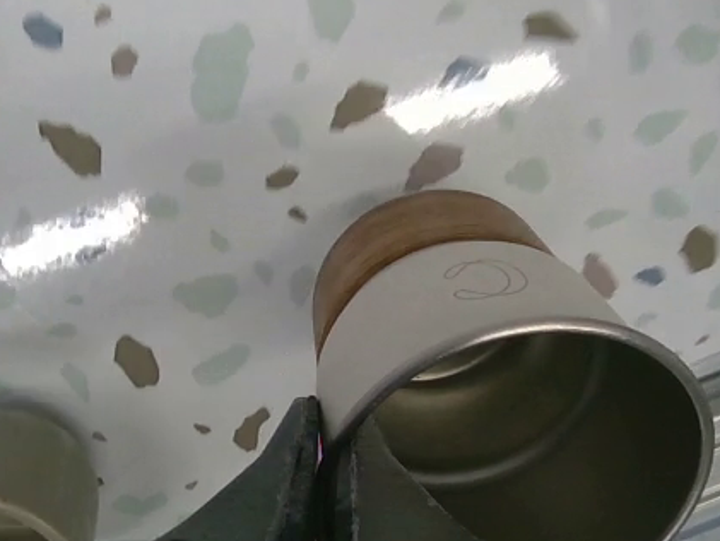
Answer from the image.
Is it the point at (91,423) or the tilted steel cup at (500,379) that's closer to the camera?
The tilted steel cup at (500,379)
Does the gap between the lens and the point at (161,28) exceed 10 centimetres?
Yes
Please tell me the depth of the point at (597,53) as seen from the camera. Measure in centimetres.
20.7 centimetres
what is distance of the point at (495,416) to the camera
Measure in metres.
0.177 metres
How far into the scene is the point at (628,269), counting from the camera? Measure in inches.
9.5 inches
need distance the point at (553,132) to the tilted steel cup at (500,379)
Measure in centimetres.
8.5 centimetres
